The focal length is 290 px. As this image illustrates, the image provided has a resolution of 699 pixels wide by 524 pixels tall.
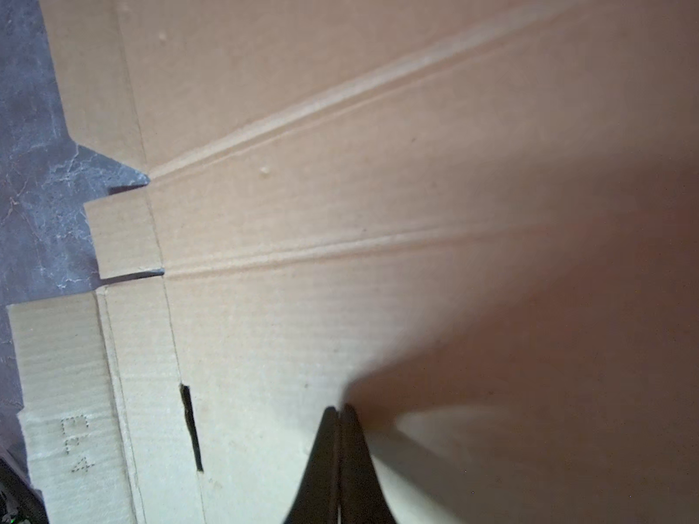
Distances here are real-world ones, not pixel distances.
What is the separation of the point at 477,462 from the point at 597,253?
5.9 cm

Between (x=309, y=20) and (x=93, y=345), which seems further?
(x=93, y=345)

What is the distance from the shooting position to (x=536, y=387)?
0.247 ft

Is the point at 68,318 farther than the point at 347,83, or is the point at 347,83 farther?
the point at 68,318

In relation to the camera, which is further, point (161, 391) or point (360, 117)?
point (161, 391)

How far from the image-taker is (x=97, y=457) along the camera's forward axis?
15.9cm

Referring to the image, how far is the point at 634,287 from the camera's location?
65 millimetres

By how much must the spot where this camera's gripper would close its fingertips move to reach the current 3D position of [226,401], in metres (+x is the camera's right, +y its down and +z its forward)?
(-0.046, 0.007, 0.028)

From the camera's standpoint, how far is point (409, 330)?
85 mm

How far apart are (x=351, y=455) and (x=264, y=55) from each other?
0.106 m

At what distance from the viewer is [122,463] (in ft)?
0.535

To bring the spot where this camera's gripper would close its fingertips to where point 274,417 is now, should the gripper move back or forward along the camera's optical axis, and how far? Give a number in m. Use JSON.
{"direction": "forward", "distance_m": 0.017}

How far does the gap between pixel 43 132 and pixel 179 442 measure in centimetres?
18.3

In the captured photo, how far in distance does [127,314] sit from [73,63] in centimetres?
11.7

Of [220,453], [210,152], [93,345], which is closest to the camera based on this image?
[210,152]

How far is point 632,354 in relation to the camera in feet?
0.220

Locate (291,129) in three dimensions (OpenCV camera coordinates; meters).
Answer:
(-0.018, -0.037, 0.086)

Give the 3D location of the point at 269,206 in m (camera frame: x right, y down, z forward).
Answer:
(-0.026, -0.017, 0.095)

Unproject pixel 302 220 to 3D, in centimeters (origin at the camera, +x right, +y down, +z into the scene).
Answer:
(-1.5, -1.2, 9.1)

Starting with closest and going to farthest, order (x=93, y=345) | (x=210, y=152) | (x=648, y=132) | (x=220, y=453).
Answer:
(x=648, y=132)
(x=210, y=152)
(x=220, y=453)
(x=93, y=345)

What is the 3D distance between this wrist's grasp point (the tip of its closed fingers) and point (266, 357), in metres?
0.032

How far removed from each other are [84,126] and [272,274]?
0.129m

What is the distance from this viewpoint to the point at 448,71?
67 mm

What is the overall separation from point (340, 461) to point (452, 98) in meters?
0.084

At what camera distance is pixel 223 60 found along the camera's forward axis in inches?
3.64

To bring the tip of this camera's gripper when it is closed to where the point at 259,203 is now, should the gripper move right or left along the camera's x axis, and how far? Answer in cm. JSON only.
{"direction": "left", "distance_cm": 2.4}

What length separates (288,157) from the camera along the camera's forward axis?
88mm
